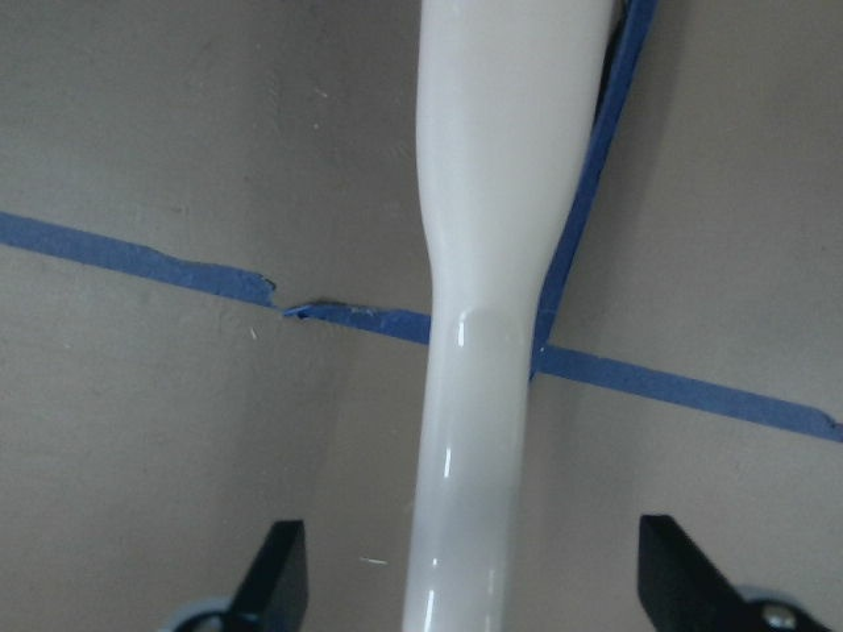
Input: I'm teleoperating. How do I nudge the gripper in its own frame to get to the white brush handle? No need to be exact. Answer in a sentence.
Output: Relative to the gripper's fingertips, the white brush handle is positioned 0.00 m right, 0.11 m up and 0.03 m back.
